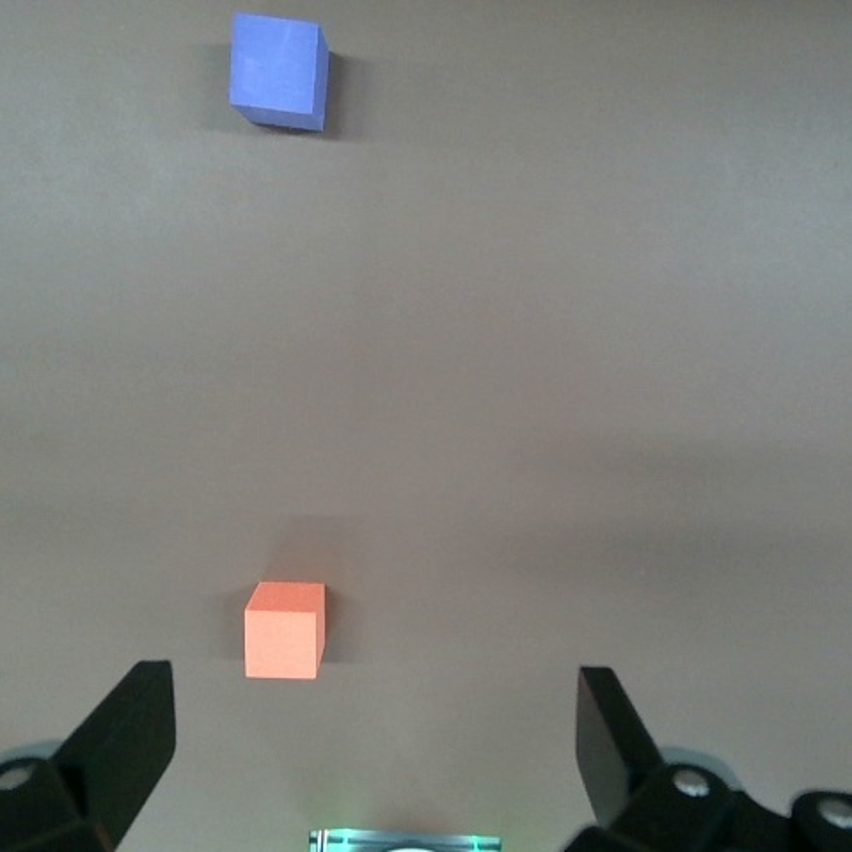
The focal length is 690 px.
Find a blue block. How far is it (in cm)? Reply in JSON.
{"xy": [277, 54], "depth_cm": 48.1}
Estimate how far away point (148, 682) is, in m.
0.14
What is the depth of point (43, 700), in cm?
65.3
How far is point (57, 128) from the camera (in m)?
0.54
